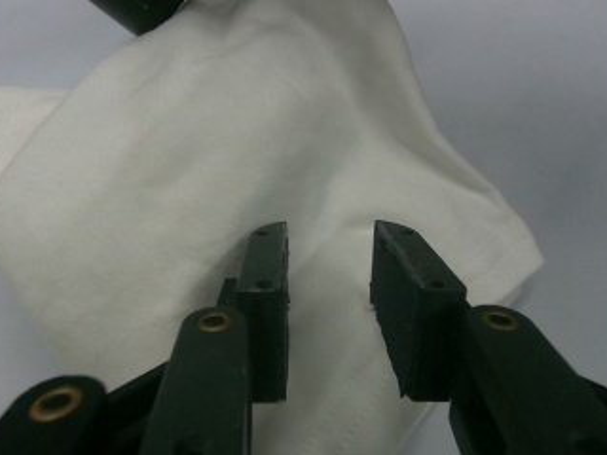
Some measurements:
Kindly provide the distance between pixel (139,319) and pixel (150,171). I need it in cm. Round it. 4
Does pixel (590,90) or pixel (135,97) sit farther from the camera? pixel (590,90)
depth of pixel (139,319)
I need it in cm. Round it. 10
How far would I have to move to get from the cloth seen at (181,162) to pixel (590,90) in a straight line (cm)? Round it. 24
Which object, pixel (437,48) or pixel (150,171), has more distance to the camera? pixel (437,48)
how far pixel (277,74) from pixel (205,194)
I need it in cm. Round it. 4
